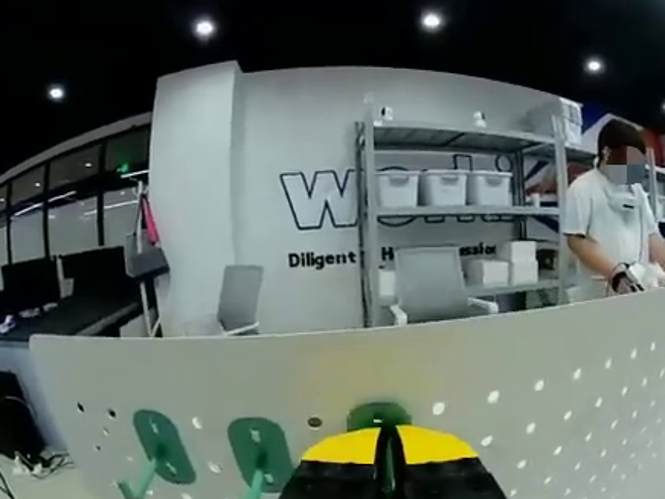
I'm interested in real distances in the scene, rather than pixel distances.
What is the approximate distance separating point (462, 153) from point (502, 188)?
2.310 ft

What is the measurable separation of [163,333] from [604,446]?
2.70 m

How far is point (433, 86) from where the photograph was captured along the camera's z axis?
8.286 feet

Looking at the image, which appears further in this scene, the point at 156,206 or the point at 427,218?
the point at 427,218

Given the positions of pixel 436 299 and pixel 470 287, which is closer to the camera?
pixel 436 299

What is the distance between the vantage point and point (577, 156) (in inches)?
84.66

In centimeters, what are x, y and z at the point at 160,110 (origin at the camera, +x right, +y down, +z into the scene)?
(-143.1, -113.6, 219.1)

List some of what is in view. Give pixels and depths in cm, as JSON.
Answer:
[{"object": "green hook", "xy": [379, 418], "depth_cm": 11.5}, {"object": "white pegboard", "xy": [572, 391], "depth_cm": 11.9}]

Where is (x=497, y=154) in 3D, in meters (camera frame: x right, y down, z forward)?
(1.459, -0.891, 2.555)

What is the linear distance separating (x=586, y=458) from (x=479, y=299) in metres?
2.11

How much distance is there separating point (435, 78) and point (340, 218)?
5.098ft

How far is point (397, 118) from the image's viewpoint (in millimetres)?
2524

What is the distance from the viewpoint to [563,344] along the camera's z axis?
117mm

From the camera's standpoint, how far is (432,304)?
1.94 metres

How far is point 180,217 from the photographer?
2.24 metres

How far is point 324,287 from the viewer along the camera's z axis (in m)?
2.58

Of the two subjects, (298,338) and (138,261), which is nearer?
(298,338)

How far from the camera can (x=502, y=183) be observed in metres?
1.98
